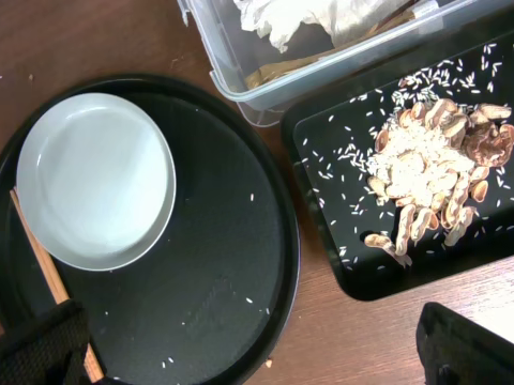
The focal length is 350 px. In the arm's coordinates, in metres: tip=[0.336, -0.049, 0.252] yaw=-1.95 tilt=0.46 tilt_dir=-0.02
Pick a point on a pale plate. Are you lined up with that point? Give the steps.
Pale plate: at (95, 174)
Spot straight below the gripper: (296, 227)
Gap right in the image: about -0.219 m
Gap up in the image: about 0.054 m
Image right, in the arm's axes = (cos(yaw), sin(yaw)) = (cos(-1.95), sin(-1.95)) = (-0.370, -0.929)
Image up, in the arm's axes = (-sin(yaw), cos(yaw)) = (0.929, -0.370)
Move = gap right * image right + gap up * image up = -0.219 * (-0.370, -0.929) + 0.054 * (0.929, -0.370) = (0.131, 0.183) m
Target = tip + move = (0.336, -0.049) + (0.131, 0.183) = (0.467, 0.134) m
Length of the move = sqrt(0.131^2 + 0.183^2) = 0.225 m
Lined up (within 0.02 m)? 0.225 >= 0.02, so no
